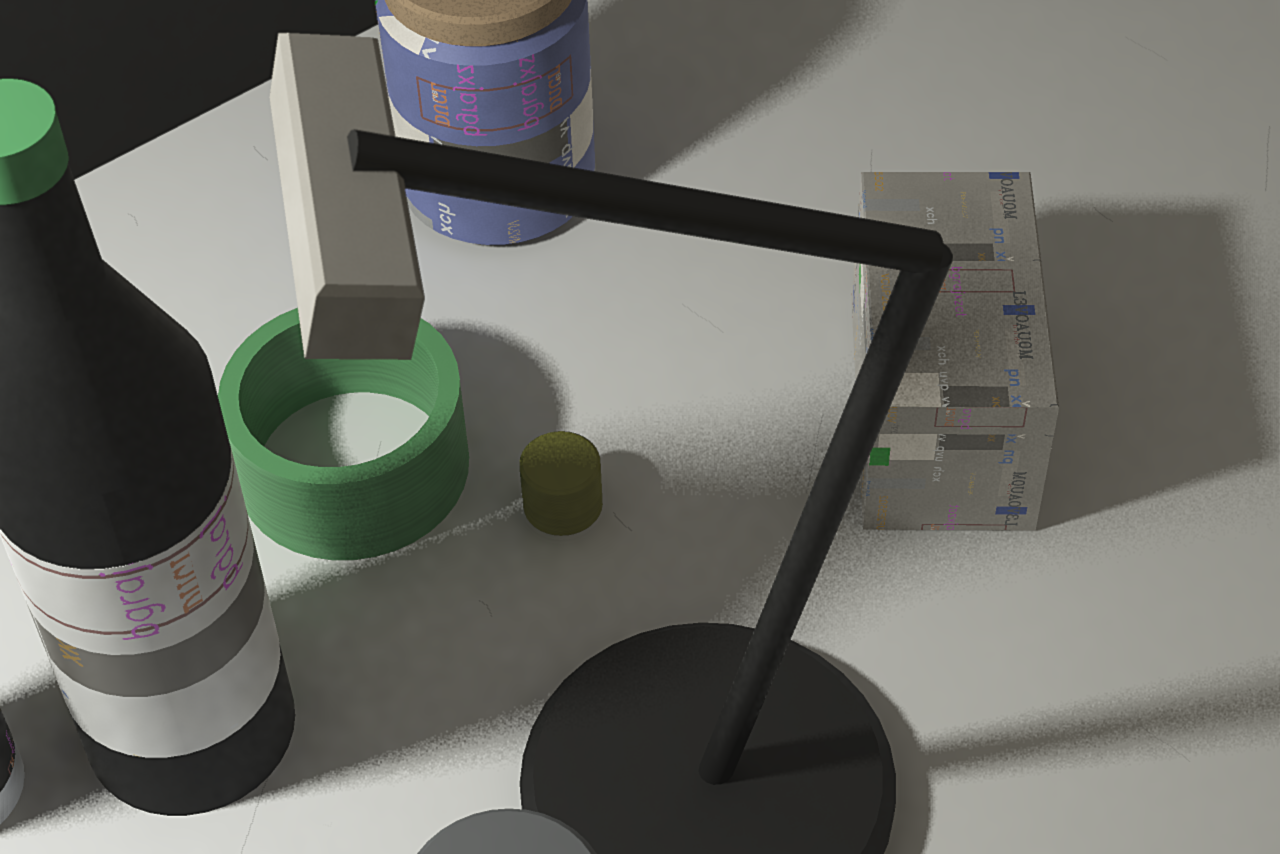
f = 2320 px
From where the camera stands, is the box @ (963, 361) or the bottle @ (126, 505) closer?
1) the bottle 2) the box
1)

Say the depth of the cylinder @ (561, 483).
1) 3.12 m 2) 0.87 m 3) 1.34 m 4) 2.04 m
2)

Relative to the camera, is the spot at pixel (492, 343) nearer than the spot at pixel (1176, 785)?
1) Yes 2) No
2)

